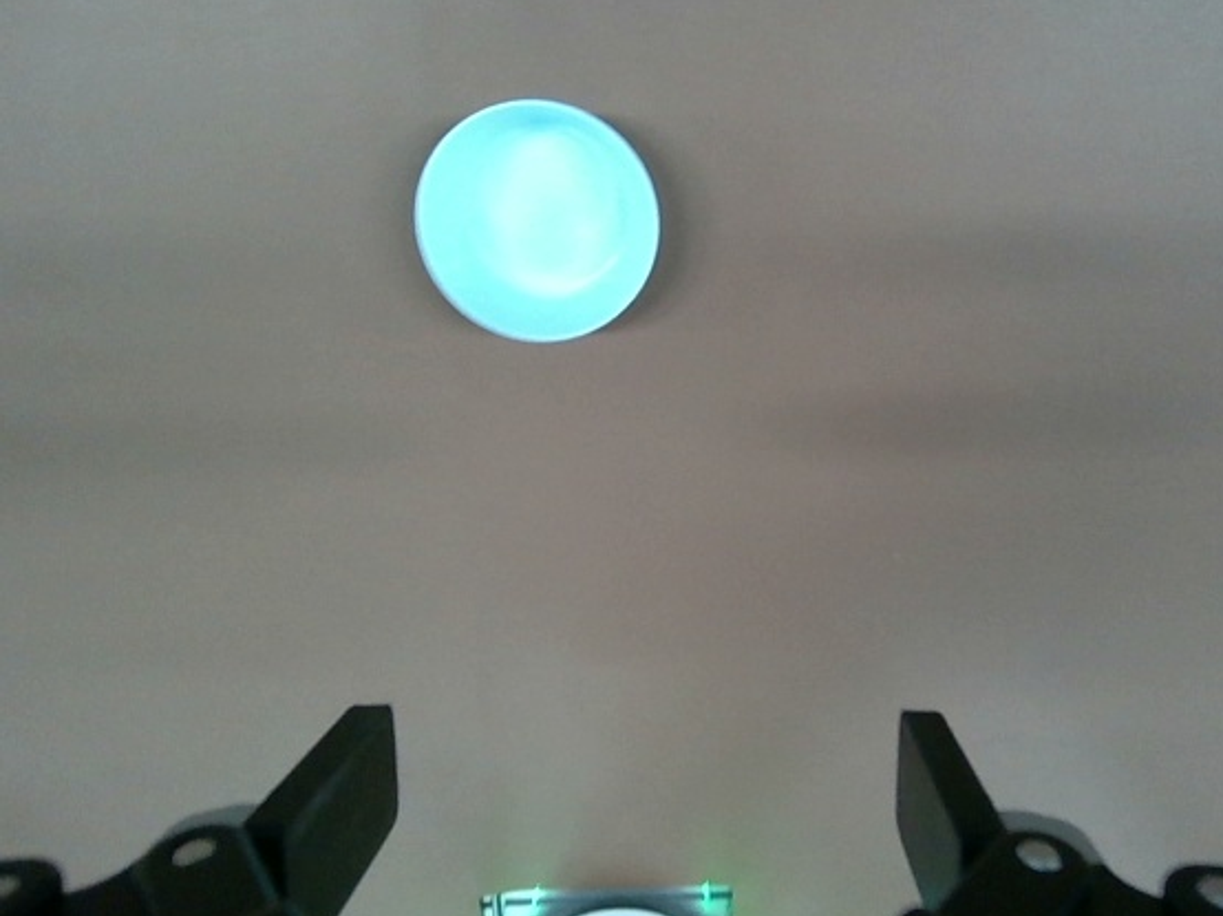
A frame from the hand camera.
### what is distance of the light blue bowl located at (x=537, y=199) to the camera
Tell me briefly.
46.1 cm or so.

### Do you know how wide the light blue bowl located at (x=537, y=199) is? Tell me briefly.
The light blue bowl located at (x=537, y=199): about 12.0 cm.

